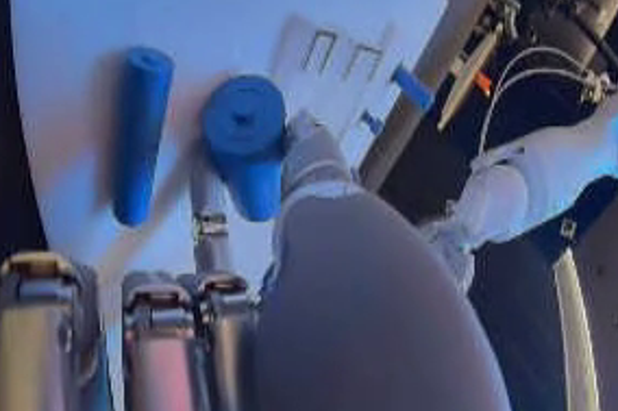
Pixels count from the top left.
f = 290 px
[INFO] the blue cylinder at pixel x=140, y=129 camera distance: 8.1 centimeters
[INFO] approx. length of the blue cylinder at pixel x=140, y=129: 5.1 centimeters
